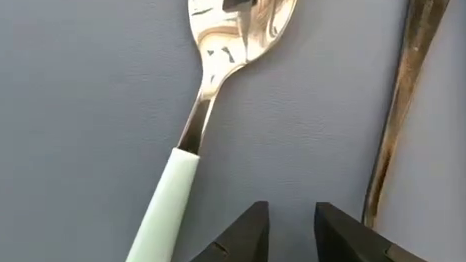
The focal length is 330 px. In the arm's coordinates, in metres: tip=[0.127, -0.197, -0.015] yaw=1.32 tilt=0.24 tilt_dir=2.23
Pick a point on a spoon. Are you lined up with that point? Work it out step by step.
Spoon: pixel (239, 14)
Spot straight below the gripper: (300, 221)
Gap right in the image ≈ -0.021 m
Gap up in the image ≈ 0.062 m
Image right, in the arm's axes = (cos(yaw), sin(yaw)) = (cos(1.32), sin(1.32)) = (0.248, 0.969)
Image up, in the arm's axes = (-sin(yaw), cos(yaw)) = (-0.969, 0.248)
Move = gap right × image right + gap up × image up = -0.021 × (0.248, 0.969) + 0.062 × (-0.969, 0.248) = (-0.065, -0.005) m
Goal = tip + move = (0.127, -0.197) + (-0.065, -0.005) = (0.062, -0.202) m
Length of the move = √((-0.065)² + (-0.005)²) = 0.065 m
Lined up (within 0.02 m)? 0.065 ≥ 0.02, so no
